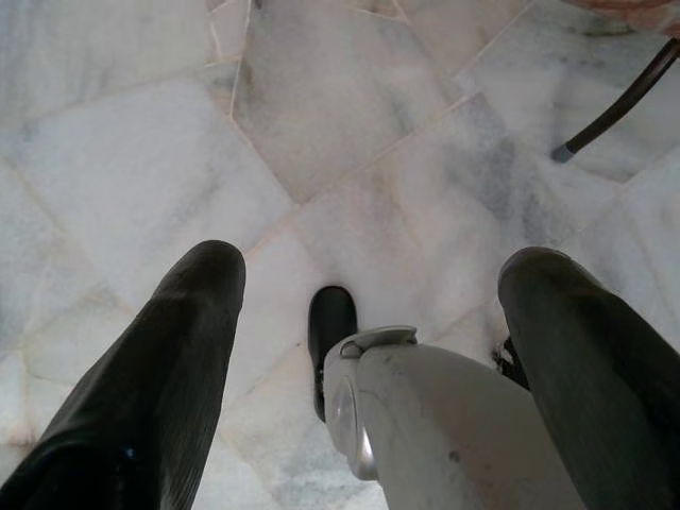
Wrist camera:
From the viewpoint of this photo, pixel 361,179 is 646 mm away.
For pixel 296,215 versus pixel 164,282, the deeper object is pixel 296,215.
Straight-line distance, pixel 271,415 to pixel 617,232: 599 mm.
The camera is separated from pixel 539,376 by 84 mm.
Looking through the camera, pixel 148,113 is about 633 mm away.
Taking depth into account, pixel 361,179 and pixel 296,215 are 111 mm apart.
